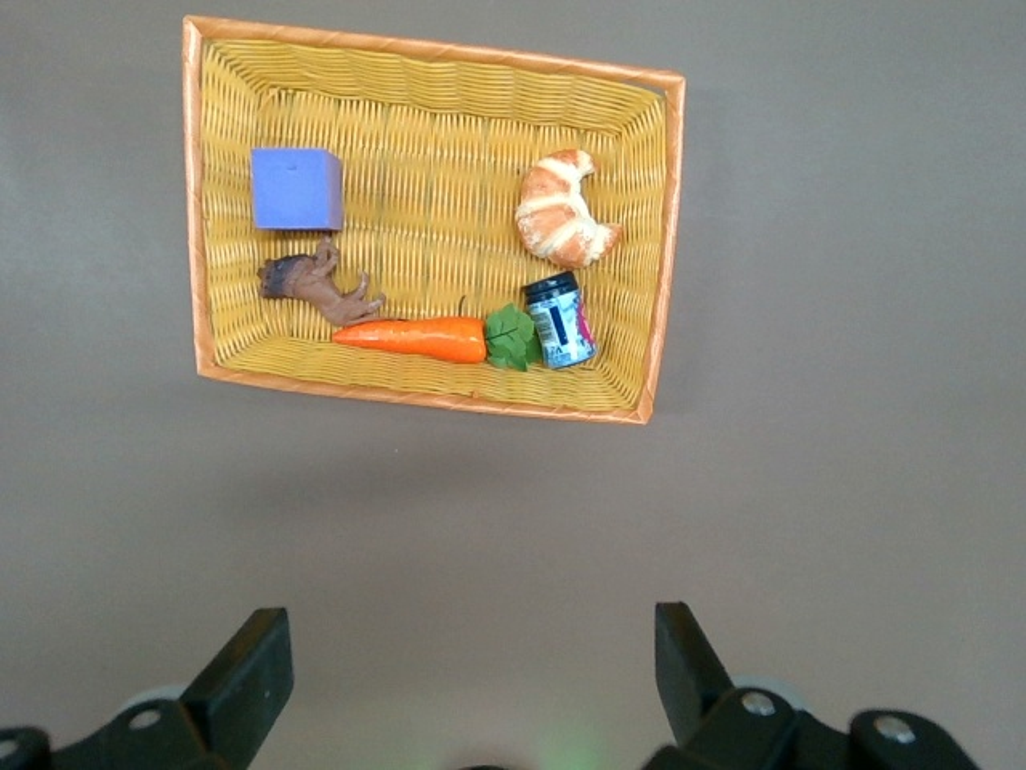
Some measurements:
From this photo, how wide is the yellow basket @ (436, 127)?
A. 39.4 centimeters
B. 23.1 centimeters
A
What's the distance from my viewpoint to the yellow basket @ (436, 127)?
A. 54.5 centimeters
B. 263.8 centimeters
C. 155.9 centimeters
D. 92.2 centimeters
A
